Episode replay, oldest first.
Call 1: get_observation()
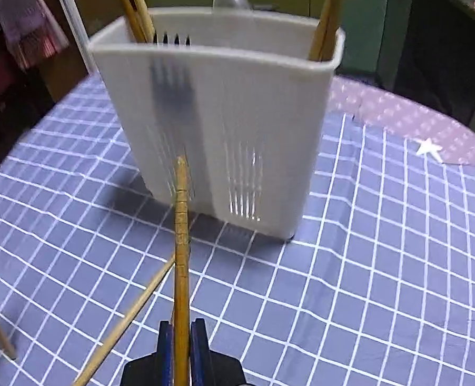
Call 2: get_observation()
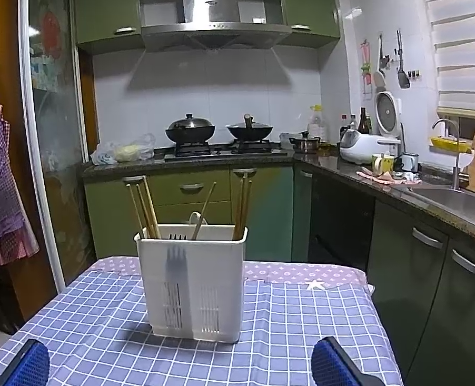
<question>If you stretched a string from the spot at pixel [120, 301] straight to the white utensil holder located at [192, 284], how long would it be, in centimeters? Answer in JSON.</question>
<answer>{"result_cm": 21.1}</answer>
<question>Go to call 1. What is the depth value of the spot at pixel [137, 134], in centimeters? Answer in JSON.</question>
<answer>{"result_cm": 22.1}</answer>
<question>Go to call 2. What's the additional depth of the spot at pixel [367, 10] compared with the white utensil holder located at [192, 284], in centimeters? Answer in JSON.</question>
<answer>{"result_cm": 138.3}</answer>
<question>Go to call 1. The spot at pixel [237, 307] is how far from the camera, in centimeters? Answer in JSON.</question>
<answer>{"result_cm": 22.7}</answer>
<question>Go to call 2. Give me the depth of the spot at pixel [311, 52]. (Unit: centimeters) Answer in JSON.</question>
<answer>{"result_cm": 242.1}</answer>
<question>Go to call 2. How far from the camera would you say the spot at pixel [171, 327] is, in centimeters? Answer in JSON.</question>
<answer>{"result_cm": 43.3}</answer>
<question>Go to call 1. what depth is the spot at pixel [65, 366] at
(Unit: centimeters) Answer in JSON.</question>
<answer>{"result_cm": 19.3}</answer>
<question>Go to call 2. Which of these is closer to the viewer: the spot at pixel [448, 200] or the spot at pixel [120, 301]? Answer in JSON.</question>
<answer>{"result": "spot at pixel [120, 301]"}</answer>
